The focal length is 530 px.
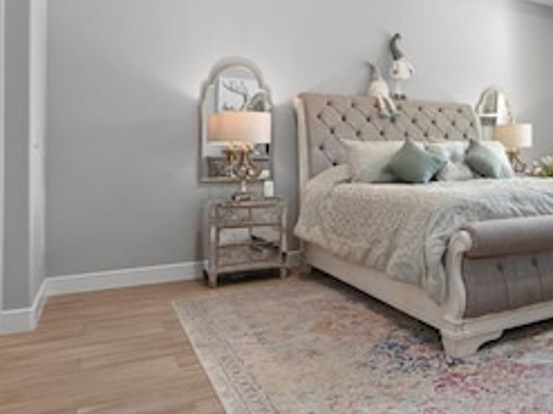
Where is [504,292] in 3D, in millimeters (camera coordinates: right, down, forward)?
(1110, 417, 2384)

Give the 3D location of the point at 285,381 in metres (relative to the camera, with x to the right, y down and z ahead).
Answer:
(0.08, 0.72, 2.36)

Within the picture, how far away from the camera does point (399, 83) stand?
4.89 m

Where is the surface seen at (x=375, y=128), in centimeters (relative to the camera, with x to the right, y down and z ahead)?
(92, -71, 464)

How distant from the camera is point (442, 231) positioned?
243cm

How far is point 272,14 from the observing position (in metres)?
4.52

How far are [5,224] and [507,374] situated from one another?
2754mm

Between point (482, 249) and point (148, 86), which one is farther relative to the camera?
point (148, 86)

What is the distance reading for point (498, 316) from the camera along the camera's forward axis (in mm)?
2415

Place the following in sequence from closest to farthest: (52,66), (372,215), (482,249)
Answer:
(482,249) → (372,215) → (52,66)

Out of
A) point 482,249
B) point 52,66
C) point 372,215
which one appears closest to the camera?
point 482,249

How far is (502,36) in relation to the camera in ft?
17.3

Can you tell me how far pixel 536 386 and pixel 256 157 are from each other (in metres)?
3.03

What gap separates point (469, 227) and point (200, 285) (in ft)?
7.90

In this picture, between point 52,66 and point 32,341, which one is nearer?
point 32,341

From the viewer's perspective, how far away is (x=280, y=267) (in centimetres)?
427

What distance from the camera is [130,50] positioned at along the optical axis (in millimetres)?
4285

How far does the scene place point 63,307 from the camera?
3.86 m

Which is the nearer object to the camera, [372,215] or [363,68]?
[372,215]

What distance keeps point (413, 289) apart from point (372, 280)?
0.52 meters

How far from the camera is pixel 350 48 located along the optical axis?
15.5 ft

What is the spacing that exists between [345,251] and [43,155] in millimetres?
2105

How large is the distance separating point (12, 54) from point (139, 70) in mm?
1009
